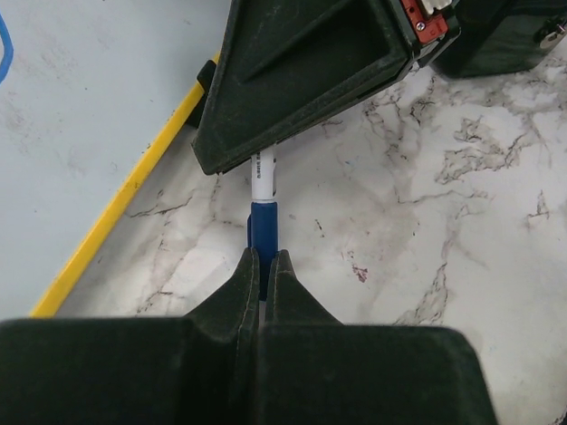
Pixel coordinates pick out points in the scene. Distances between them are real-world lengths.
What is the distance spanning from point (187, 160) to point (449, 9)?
0.129 metres

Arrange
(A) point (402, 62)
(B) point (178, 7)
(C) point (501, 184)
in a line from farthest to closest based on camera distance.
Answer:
(C) point (501, 184) > (B) point (178, 7) > (A) point (402, 62)

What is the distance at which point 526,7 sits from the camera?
21.8 cm

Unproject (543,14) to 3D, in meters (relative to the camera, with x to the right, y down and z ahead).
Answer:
(0.170, -0.129, 0.230)

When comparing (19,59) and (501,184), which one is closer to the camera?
(19,59)

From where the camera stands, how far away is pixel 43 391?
31 millimetres

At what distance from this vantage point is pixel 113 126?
0.435 feet

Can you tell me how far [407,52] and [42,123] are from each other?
116 mm

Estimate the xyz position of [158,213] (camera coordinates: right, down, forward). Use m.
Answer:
(-0.058, 0.000, 0.164)

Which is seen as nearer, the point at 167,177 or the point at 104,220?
the point at 104,220

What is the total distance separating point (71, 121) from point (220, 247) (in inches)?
3.03

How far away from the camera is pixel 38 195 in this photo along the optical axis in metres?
0.111

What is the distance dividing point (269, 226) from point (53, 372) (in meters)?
0.112

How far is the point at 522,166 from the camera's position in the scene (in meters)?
0.229

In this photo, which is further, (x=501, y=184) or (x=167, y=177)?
(x=501, y=184)

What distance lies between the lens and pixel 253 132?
0.417 ft

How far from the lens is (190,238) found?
162 millimetres

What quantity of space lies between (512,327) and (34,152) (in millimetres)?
216

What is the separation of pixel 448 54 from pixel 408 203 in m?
0.132

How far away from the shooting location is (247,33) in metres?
0.120

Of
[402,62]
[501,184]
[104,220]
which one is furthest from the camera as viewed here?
[501,184]

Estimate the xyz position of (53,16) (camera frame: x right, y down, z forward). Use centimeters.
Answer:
(-7.9, -6.7, 12.1)

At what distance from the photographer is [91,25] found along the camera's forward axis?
0.427 ft
